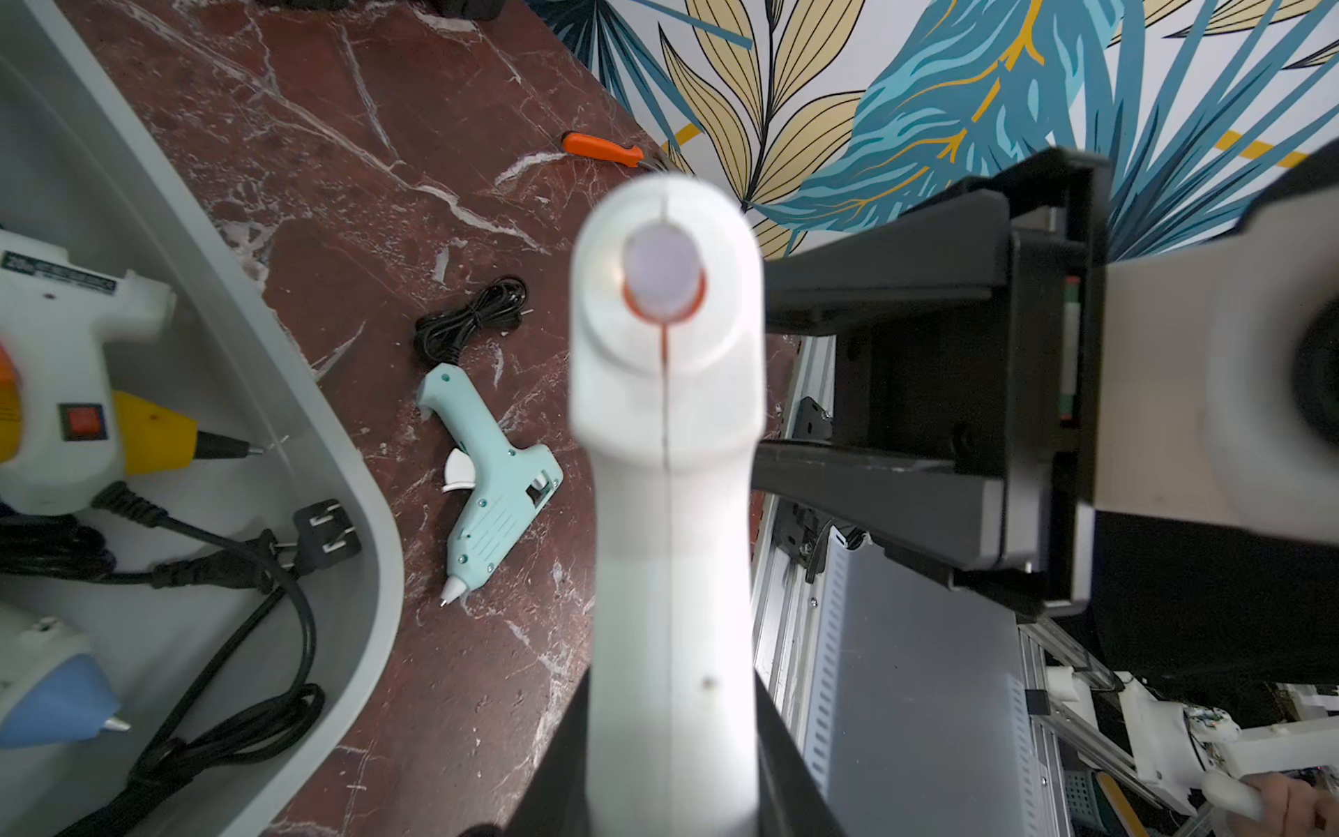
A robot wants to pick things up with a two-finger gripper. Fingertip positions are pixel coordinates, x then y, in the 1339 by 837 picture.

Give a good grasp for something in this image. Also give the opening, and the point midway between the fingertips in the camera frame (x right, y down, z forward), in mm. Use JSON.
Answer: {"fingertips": [[419, 456], [541, 435]], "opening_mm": 86, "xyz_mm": [-130, 19, 333]}

